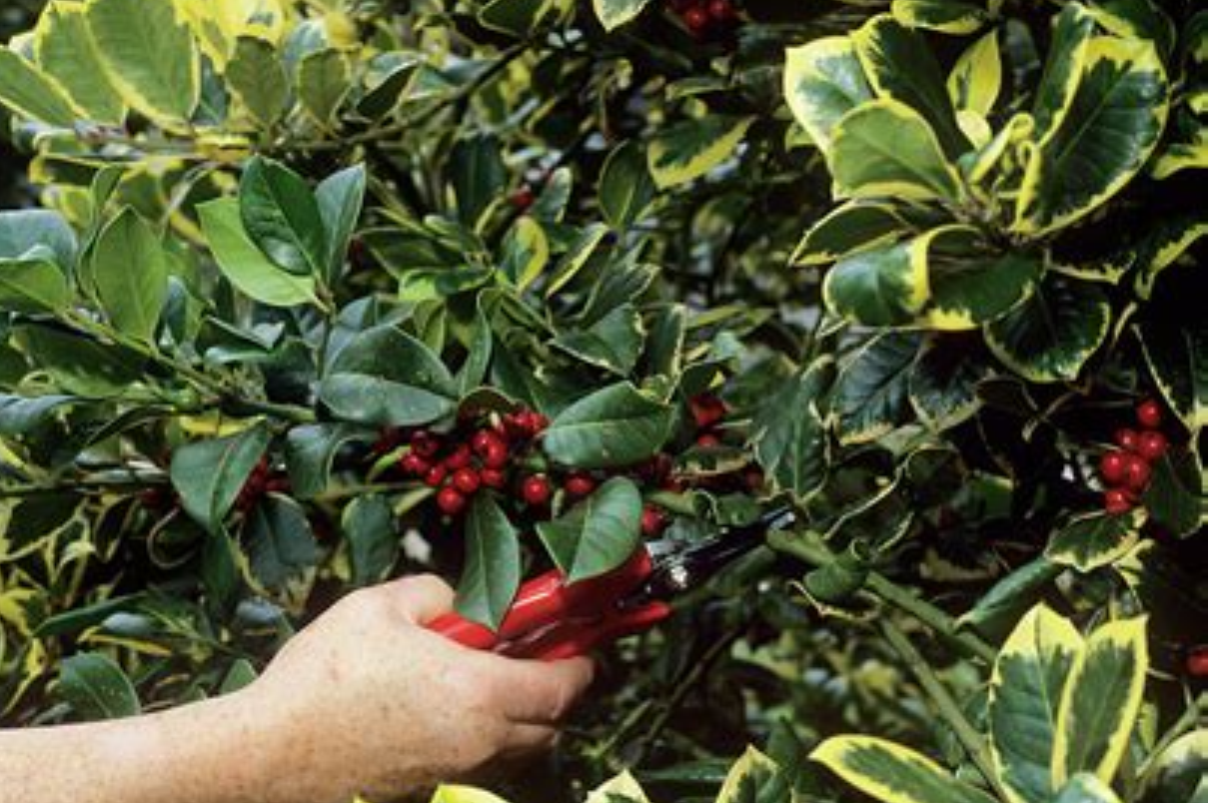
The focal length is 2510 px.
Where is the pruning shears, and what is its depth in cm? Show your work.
Position in the image: (606, 597)
Endpoints: (451, 639), (792, 516)
Span in pixels = √((792 − 451)² + (639 − 516)²) = 363 px
Physical span ≈ 17.3 cm
Distance from the camera = focal length × physical span ÷ span in pixels = 2510 × 17.3 ÷ 363 = 119.6 cm
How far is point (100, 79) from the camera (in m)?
1.285
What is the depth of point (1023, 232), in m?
1.017
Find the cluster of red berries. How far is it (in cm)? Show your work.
Position in the image: (475, 459)
Endpoints: (376, 447), (580, 483)
Span in pixels = √((580 − 376)² + (483 − 447)²) = 207 px
Physical span ≈ 10.0 cm
Distance from the camera = focal length × physical span ÷ span in pixels = 2510 × 10.0 ÷ 207 = 121.3 cm
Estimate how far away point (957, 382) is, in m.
1.119
